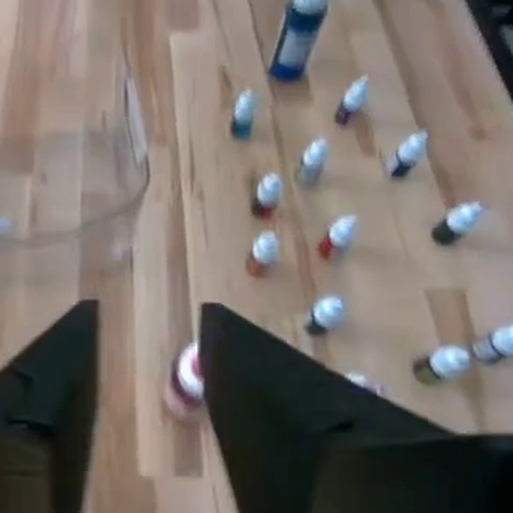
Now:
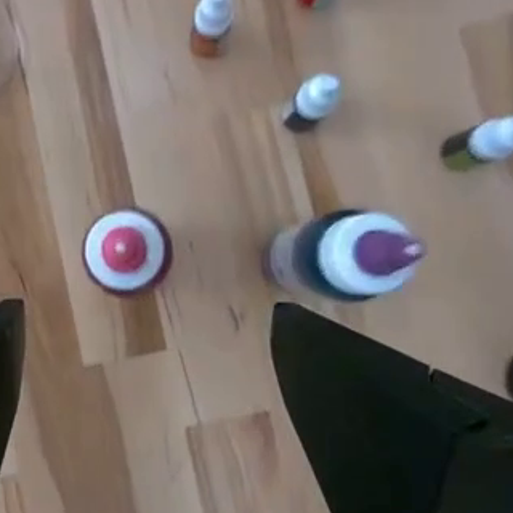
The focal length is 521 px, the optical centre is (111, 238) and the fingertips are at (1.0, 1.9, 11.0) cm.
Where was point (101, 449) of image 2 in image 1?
out of view
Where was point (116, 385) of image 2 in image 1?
[161, 497]
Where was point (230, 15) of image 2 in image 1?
[275, 252]
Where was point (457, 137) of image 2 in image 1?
[422, 357]
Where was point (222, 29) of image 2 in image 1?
[269, 260]
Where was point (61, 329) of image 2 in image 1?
[127, 445]
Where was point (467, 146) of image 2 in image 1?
[429, 365]
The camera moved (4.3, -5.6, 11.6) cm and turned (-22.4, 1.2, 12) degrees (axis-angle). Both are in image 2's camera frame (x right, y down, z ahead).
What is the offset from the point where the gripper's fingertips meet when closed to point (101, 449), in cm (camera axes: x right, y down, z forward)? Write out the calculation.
In image 1: out of view, so can't triangulate
Estimated depth ≈ 26.4 cm
Right of the camera = (x - centre x) * depth / focal length = (101 - 111) * 26.4 / 521 = -0.5 cm
Down from the camera = (y - centre y) * depth / focal length = (449 - 238) * 26.4 / 521 = 10.7 cm
Offset = (right, down, depth) - fingertips = (-0.5, 10.7, 26.4) - (1.0, 1.9, 11.0) = (-1.5, 8.8, 15.4) cm
Is that point where the fingertips would close? no
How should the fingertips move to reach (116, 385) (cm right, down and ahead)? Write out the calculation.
In image 1: (161, 497)
Lens distortion: small
Corrected for the turn = (161, 497) rotated by (22.4, -1.2, -12) degrees = (173, 263)
Shift in y = 263 - 385 = -122 px
Pixels from centre = 263 - 238 = 25 px
Depth = (focal length * move down - pixels from centre * move ahead) / shift = (521 * (-5.6) - 25 * 11.6) / (-122) = (-2917.6 - 290) / (-122) = -3207.6 / (-122) = 26.3 cm
Right of the camera = (x - centre x) * depth / focal length = (116 - 111) * 26.3 / 521 = 0.3 cm
Down from the camera = (y - centre y) * depth / focal length = (385 - 238) * 26.3 / 521 = 7.4 cm
Offset = (right, down, depth) - fingertips = (0.3, 7.4, 26.3) - (1.0, 1.9, 11.0) = (-0.7, 5.5, 15.3) cm
Is that point where the fingertips would close? no
